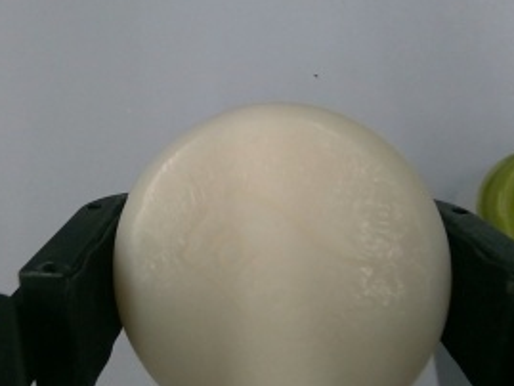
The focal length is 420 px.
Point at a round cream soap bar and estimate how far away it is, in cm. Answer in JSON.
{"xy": [281, 253], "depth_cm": 7.0}
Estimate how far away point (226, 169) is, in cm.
7.3
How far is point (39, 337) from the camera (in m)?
0.066
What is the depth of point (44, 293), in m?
0.064
